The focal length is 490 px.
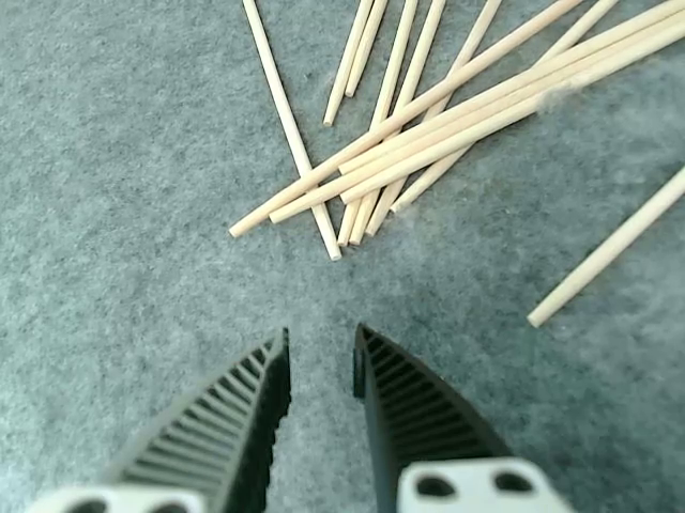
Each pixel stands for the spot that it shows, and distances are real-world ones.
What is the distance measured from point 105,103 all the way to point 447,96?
14.9 cm

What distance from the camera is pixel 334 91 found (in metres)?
0.178

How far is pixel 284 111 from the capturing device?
0.180m

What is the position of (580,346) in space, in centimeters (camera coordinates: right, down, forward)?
(6.5, 2.5, 12.9)

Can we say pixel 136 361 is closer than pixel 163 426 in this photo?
No

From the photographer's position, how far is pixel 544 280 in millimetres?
136

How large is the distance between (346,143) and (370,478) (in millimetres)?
107

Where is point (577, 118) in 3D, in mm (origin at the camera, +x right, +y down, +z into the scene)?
(77, -42, 154)

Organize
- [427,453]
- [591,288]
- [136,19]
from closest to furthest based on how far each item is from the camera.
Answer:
[427,453] < [591,288] < [136,19]

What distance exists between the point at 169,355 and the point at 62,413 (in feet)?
0.142

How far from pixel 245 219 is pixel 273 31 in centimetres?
8.4

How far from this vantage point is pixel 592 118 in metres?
0.153

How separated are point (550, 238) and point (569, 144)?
0.106 ft

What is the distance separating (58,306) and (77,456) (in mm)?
56

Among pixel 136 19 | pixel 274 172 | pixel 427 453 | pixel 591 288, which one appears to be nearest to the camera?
pixel 427 453

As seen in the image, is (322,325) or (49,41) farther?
(49,41)

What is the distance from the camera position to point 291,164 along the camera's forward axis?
0.175 m

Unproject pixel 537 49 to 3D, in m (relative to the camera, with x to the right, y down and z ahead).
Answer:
(0.068, -0.067, 0.162)

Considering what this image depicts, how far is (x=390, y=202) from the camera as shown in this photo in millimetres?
153

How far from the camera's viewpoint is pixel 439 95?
162 mm

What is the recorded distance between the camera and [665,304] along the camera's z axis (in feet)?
0.418

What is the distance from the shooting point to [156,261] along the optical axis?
0.177 meters

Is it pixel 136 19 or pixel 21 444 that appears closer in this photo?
pixel 21 444
